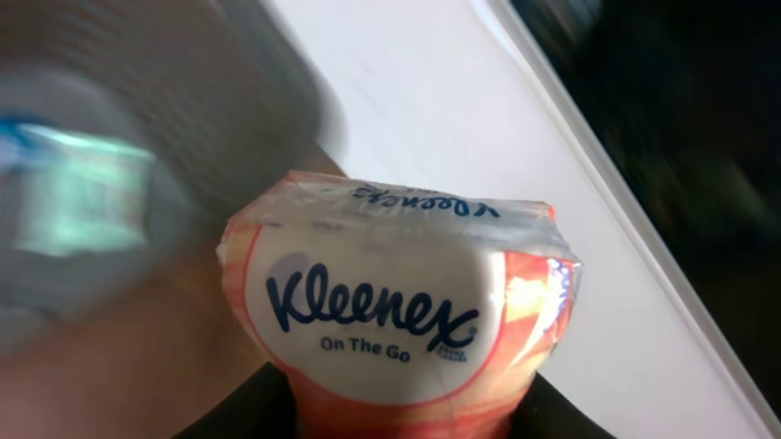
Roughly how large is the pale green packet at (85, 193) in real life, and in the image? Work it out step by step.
Physical size ≈ 12.4 cm
Edges: (84, 250), (88, 135)
Size in the image = √((88 − 84)² + (250 − 135)²) = 115 px
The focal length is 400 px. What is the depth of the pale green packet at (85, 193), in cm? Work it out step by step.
Distance from the camera = focal length × physical size / size in the image = 400 × 12.4 / 115 = 43.1 cm
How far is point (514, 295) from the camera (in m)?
0.06
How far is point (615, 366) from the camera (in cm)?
74.0
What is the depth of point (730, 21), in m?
0.44
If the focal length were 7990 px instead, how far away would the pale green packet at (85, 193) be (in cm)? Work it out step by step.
Distance from the camera = focal length × physical size / size in the image = 7990 × 12.4 / 115 = 861.5 cm
